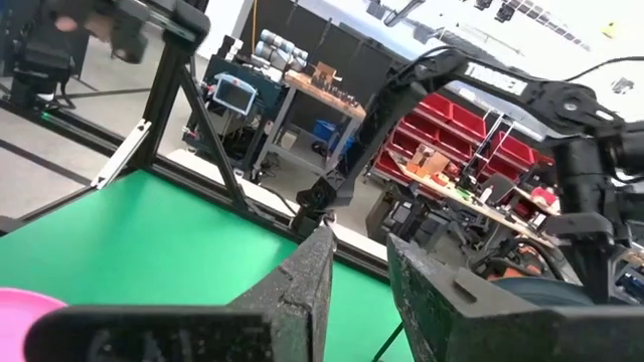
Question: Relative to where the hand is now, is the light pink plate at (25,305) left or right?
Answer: Left

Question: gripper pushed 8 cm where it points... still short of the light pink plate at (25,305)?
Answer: Yes

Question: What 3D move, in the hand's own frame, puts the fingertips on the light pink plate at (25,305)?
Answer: 29.4 cm to the left / 16.2 cm down / 15.0 cm forward

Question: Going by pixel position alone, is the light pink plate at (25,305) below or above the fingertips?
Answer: Below

